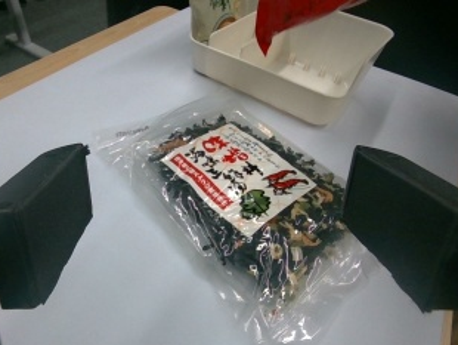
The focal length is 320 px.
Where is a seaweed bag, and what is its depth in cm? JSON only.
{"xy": [250, 196], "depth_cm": 29.0}
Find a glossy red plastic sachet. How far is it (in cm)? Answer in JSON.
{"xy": [282, 14], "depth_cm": 24.2}
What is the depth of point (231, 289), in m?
0.255
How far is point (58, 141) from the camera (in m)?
0.354
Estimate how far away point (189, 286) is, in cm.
25.7
